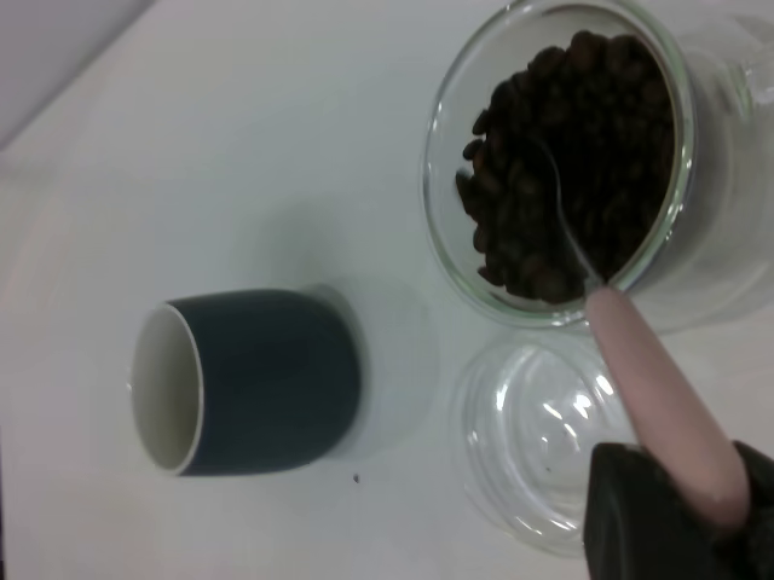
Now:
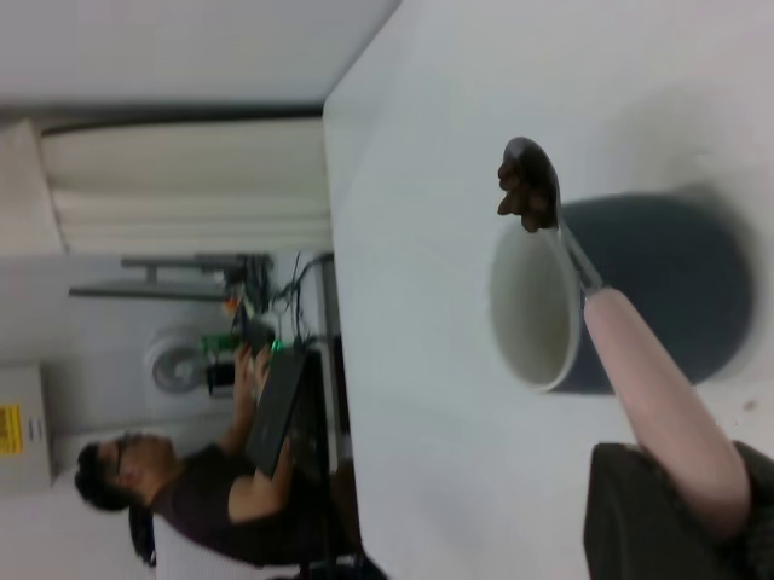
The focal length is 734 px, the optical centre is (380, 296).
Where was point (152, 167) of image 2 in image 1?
out of view
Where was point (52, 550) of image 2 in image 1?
out of view
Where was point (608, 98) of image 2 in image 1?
[257, 206]
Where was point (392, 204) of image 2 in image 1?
[59, 280]
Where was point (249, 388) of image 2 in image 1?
out of view
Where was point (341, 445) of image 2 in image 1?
out of view
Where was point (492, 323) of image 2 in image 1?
[134, 408]
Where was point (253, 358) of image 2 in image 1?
out of view
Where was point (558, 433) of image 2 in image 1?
[207, 513]
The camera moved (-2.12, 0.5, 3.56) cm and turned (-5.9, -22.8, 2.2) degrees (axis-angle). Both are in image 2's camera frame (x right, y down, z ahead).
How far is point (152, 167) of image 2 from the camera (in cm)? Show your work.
Same point in image 1: out of view, so can't triangulate
Depth by eye: about 89.6 cm
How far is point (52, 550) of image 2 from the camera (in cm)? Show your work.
Same point in image 1: out of view, so can't triangulate
Depth by eye: about 270.2 cm
